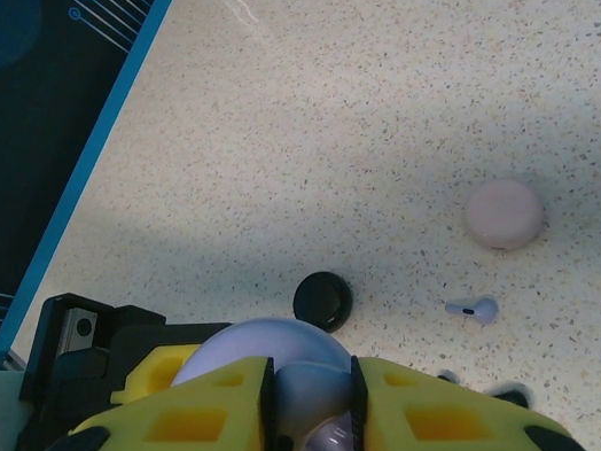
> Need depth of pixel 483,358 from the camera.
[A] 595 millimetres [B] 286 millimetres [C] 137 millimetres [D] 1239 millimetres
B
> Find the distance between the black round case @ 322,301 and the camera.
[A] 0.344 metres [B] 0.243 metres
A
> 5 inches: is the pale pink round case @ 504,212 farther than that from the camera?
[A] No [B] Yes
B
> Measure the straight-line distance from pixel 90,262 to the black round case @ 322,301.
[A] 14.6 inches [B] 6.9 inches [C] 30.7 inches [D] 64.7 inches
A
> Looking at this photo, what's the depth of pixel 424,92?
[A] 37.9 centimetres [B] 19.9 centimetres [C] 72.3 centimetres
A
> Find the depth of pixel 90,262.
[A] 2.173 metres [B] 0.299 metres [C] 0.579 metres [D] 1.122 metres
C
